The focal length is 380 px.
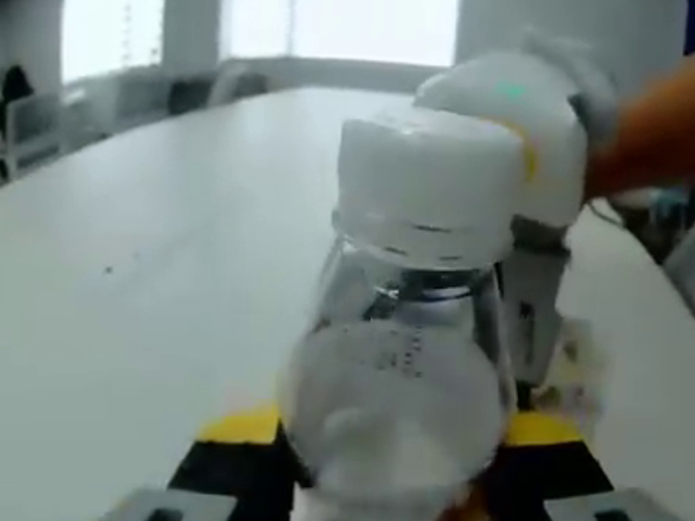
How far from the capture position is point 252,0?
2296 millimetres

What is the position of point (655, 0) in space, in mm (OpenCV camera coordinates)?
(1985, -1743, 1388)

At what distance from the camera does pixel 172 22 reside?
8.137 ft

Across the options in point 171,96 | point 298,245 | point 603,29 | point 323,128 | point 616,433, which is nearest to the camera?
point 616,433

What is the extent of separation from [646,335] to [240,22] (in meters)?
3.080

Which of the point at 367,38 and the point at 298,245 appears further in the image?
the point at 367,38

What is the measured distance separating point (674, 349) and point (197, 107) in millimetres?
2717

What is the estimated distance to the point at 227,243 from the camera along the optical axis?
0.382 meters

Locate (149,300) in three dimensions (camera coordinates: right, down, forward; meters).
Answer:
(-0.171, 0.035, 0.291)

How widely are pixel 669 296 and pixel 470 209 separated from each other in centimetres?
43.6

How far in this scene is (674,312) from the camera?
0.289 m

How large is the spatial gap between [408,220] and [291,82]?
2828mm

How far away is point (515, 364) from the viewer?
5.07 inches

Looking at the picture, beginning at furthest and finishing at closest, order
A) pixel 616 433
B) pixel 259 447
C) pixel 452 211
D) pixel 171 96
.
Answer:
pixel 171 96, pixel 616 433, pixel 259 447, pixel 452 211

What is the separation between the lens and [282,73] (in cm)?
251.8

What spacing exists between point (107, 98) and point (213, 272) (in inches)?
99.06

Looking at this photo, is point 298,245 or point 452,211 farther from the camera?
point 298,245

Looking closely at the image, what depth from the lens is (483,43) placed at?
79.69 inches

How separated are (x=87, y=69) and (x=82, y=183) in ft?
12.410

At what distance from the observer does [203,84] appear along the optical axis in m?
2.266

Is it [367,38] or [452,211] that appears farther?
[367,38]

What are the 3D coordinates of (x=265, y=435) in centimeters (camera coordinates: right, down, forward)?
(-2.3, 4.7, 9.2)

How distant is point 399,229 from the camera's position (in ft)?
0.204
